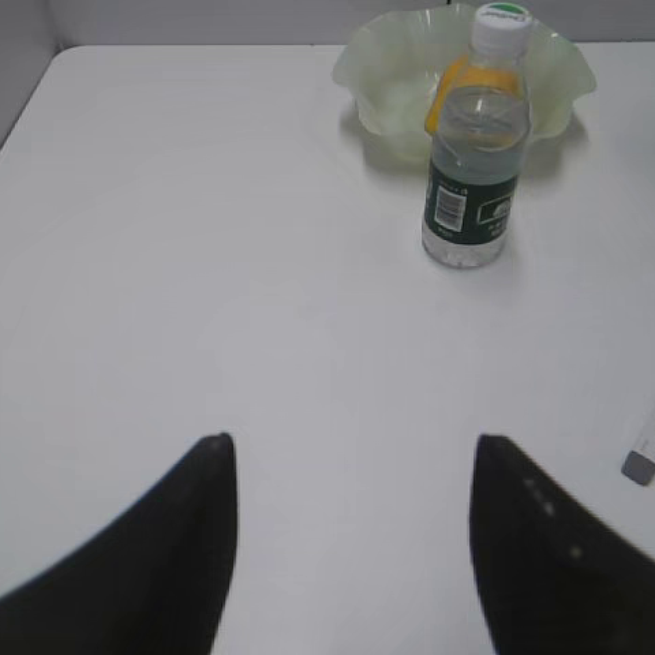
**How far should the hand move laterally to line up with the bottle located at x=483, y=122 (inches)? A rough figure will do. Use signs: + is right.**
3

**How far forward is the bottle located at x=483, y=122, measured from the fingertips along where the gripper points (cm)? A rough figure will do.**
31

